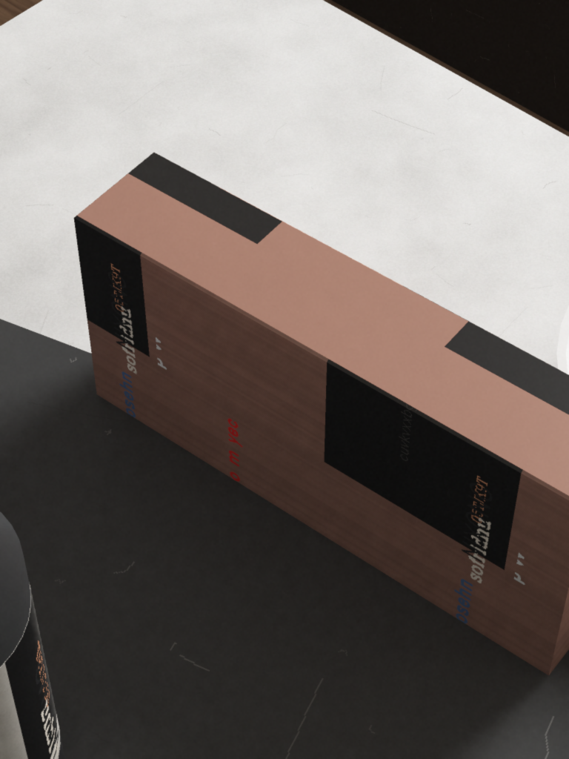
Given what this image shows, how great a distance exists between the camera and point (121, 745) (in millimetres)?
506

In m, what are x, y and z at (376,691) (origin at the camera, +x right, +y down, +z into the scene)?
(0.028, 0.096, 0.518)

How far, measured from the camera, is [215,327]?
517mm

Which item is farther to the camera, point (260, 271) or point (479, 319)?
point (479, 319)

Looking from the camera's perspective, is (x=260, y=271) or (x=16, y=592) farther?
(x=260, y=271)

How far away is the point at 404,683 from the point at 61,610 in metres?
0.11

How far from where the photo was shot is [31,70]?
2.335ft

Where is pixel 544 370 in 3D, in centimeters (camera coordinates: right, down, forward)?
(7.5, -0.2, 48.7)

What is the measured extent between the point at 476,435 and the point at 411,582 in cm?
8.3

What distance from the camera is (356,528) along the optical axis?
53.8cm

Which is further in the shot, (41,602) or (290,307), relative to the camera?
(41,602)

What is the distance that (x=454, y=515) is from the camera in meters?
0.50

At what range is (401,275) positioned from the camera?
0.63 meters

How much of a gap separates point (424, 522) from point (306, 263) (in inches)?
3.39

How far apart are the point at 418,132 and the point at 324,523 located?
205mm

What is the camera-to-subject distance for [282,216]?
0.66 m

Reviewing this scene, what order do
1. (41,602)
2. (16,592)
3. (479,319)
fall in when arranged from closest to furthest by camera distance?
(16,592) < (41,602) < (479,319)

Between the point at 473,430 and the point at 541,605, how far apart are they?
6.3 cm

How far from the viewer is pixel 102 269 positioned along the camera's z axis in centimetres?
53.8

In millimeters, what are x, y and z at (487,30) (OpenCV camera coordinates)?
(223, -383, 1858)

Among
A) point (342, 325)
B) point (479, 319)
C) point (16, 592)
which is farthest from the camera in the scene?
point (479, 319)

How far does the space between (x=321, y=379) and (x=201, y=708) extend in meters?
0.11

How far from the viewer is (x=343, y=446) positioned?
20.20 inches
